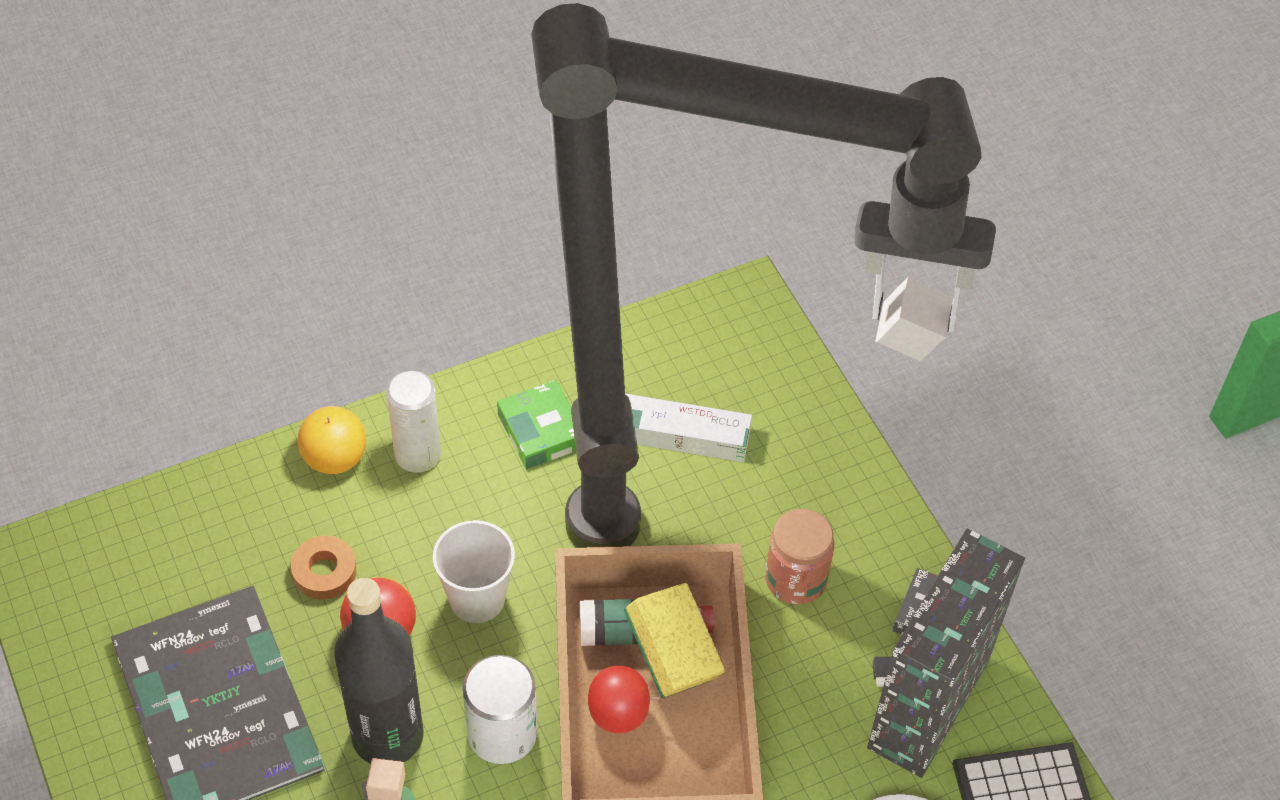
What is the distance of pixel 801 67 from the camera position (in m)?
3.673

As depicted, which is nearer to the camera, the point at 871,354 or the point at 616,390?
the point at 616,390

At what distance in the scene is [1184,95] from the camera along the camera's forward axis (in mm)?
3657

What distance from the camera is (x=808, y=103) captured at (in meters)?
1.757

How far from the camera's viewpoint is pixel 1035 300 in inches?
133.24

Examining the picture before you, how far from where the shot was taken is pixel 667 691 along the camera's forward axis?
7.008 ft

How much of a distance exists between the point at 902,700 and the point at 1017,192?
164.9 centimetres

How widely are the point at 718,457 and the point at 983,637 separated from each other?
1.474 feet

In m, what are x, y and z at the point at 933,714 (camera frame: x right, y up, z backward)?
(0.291, -0.311, -2.040)

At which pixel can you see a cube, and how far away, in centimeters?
(385, 780), 196.9 centimeters

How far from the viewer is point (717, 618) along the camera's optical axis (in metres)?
2.252

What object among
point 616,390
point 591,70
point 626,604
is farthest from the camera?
point 626,604

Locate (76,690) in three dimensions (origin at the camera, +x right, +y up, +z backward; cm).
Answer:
(-59.8, -30.8, -218.6)

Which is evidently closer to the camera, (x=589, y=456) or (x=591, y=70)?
(x=591, y=70)

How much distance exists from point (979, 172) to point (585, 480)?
154.9 centimetres

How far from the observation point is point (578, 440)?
214.5 cm

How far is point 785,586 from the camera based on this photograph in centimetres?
223.7

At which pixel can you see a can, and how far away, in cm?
(414, 421), 226.4 cm

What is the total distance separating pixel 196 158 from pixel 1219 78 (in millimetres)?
1808
